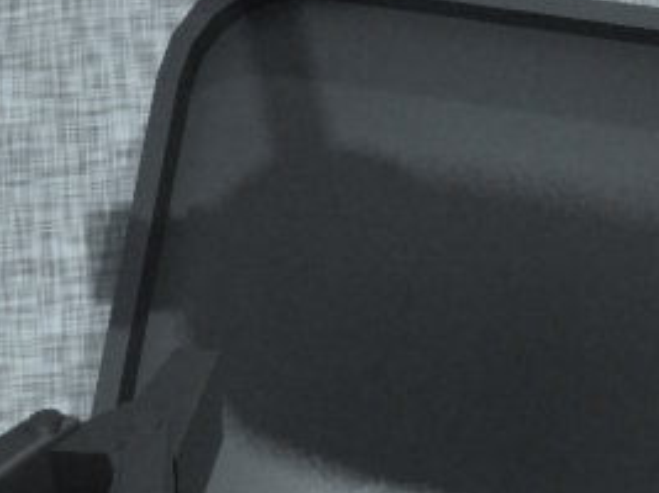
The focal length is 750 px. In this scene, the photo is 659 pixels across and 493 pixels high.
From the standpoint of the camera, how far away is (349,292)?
0.22 meters

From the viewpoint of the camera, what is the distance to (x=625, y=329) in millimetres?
209

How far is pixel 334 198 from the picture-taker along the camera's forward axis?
0.22m

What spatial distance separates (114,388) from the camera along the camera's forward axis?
20.9 cm

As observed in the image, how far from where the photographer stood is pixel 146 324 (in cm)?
22.2

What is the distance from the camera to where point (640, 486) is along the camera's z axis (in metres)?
0.21

